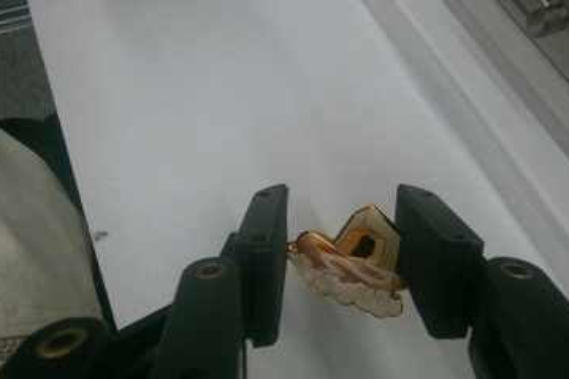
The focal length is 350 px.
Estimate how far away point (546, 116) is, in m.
0.17
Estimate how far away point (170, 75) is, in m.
0.16
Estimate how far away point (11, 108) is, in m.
0.89
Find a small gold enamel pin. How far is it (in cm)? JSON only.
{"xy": [344, 265], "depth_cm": 8.3}
